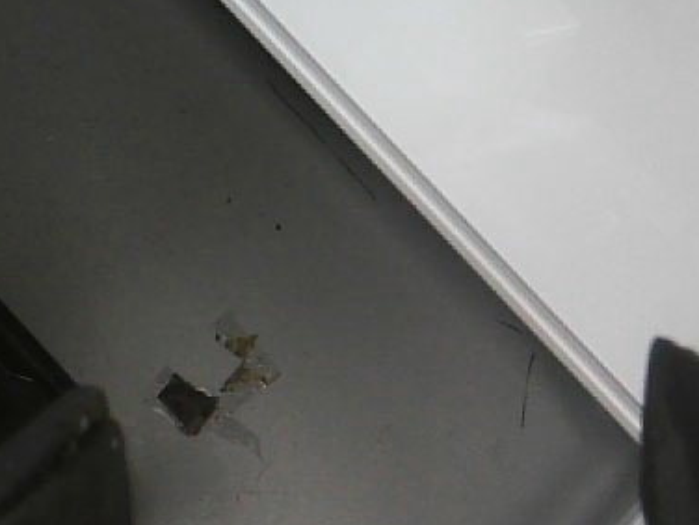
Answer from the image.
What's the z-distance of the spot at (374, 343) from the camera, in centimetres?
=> 104.7 centimetres.
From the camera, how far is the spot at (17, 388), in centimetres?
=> 88.4 centimetres.
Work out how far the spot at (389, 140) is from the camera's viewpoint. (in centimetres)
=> 43.6 centimetres.
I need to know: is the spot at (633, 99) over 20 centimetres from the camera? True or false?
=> True.
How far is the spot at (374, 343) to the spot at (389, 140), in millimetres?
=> 630 millimetres.
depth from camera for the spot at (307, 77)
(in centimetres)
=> 44.0 centimetres.
